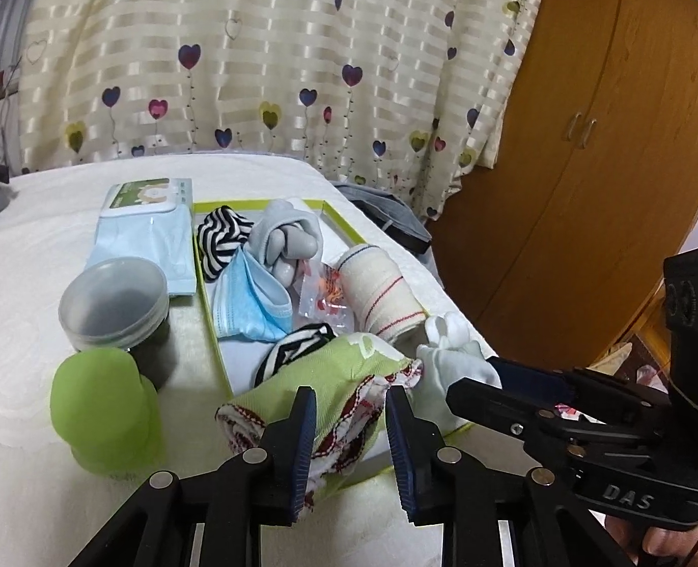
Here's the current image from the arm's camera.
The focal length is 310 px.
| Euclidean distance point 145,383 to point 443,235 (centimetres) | 111.3 |
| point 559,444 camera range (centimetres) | 8.1 |
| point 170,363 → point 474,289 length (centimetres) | 102.6 |
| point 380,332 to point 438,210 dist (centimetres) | 90.1 |
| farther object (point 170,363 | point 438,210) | point 438,210 |
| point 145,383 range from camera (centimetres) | 11.7 |
